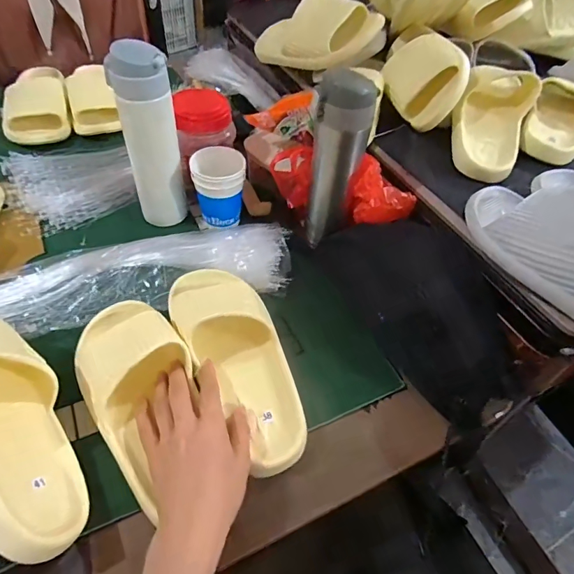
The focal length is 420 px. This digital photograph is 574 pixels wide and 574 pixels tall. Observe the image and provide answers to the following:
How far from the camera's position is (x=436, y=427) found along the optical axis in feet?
1.411

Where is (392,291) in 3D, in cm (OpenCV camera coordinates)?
(11.9, 0.5, 47.3)

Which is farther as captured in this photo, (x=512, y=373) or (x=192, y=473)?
(x=512, y=373)

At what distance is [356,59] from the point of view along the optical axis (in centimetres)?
63.6

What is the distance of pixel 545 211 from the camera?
0.452 meters

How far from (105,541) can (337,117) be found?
18.21 inches

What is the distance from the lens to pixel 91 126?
0.773 metres

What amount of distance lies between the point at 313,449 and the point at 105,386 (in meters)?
0.204

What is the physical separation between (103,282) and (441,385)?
1.332ft

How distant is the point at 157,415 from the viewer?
0.379 meters

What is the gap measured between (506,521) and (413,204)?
0.899 m

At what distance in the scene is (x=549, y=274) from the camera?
0.402 meters

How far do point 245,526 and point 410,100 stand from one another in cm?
56.7

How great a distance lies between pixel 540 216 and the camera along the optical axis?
449mm

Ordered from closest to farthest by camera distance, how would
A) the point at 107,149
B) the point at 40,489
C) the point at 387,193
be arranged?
the point at 40,489 < the point at 387,193 < the point at 107,149

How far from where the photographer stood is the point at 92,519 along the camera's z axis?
1.158 ft

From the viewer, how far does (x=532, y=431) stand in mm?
1152

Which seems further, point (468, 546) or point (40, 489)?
point (468, 546)

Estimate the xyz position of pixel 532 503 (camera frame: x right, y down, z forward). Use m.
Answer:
(0.621, 0.548, 1.061)

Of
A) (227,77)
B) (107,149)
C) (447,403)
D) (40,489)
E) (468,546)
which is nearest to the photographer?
(40,489)

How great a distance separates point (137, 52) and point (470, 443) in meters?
0.552

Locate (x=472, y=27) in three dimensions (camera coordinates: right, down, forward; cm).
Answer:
(30.1, -42.1, 68.0)

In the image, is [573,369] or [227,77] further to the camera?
[227,77]
